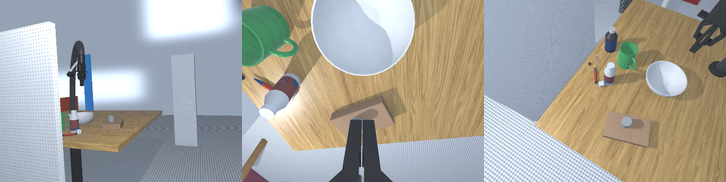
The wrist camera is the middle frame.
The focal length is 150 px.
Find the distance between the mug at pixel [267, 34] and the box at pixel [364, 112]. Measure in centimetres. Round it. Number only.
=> 29
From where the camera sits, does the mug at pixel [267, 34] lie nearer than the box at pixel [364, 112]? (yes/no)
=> yes
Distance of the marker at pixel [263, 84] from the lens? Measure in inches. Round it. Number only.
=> 16
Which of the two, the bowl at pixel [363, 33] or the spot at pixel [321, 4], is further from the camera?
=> bowl at pixel [363, 33]
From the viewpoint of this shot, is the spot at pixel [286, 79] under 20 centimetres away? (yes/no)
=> no
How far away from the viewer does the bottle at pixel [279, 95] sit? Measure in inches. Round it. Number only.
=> 13
